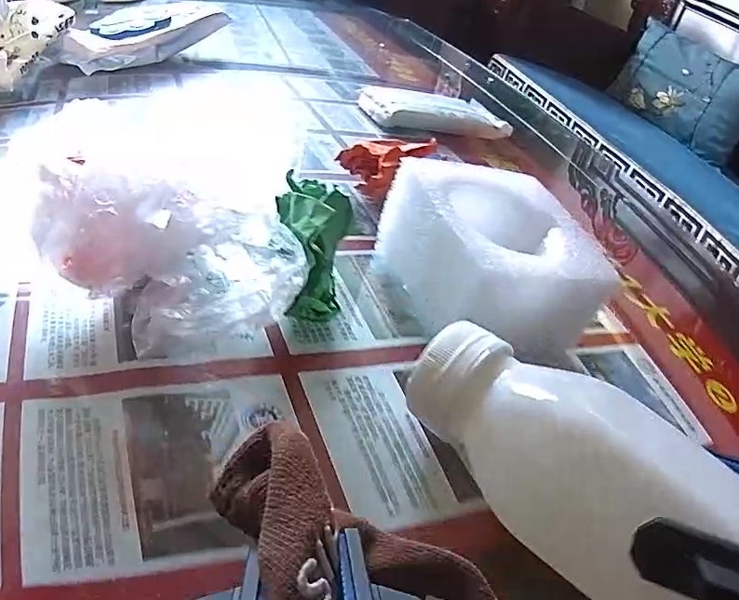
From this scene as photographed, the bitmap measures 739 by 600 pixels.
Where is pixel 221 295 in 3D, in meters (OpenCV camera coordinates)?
(-0.048, -0.002, 0.183)

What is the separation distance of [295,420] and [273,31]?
720mm

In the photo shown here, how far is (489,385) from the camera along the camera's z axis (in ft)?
0.55

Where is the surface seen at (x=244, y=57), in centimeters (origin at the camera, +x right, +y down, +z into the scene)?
(-13.1, -27.9, 59.6)

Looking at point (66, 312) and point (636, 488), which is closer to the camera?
point (636, 488)

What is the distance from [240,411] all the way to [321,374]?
0.04 m

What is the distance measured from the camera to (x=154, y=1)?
35.38 inches

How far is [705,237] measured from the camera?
34.50 inches

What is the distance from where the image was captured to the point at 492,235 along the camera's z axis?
0.25 metres

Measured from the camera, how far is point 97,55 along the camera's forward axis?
0.44 m

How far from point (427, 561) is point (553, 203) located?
0.21 metres

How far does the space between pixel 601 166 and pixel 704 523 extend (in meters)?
0.53

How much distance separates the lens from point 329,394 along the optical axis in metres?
0.21

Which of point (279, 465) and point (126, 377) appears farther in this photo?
point (126, 377)

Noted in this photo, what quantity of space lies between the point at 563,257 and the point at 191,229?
6.08 inches

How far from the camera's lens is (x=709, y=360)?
1.050 feet

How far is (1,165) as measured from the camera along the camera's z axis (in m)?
0.31

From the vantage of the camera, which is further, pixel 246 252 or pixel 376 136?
pixel 376 136

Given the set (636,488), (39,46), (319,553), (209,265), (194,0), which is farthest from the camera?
(194,0)

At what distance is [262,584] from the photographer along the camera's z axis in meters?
0.09

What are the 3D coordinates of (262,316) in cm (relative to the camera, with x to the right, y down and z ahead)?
(-3.5, 0.5, 18.5)

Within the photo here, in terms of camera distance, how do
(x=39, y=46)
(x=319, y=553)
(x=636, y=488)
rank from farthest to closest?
(x=39, y=46)
(x=636, y=488)
(x=319, y=553)

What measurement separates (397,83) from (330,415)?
51.8 cm
